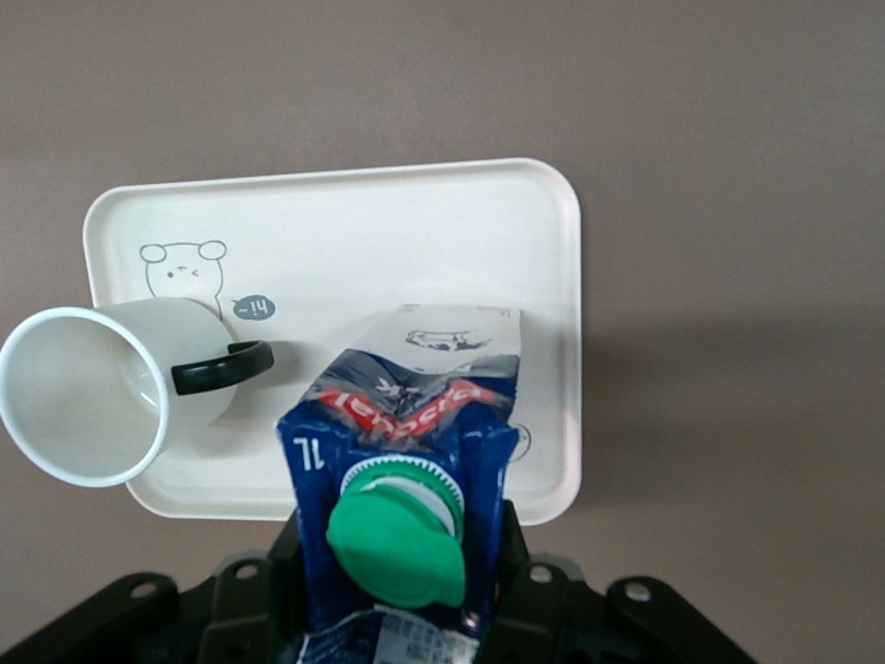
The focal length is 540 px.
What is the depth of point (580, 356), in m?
0.314
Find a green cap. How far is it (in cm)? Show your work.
Position in the image: (394, 531)
Edge pixels: (392, 455), (397, 606)
Size in the image = √((397 - 392)² + (606 - 455)²) = 151 px
Actual size ≈ 3.6 cm
Depth = focal length · actual size / size in the image = 540 · 3.6 / 151 = 12.9 cm
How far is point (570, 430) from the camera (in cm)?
32.4
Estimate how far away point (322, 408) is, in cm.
14.5
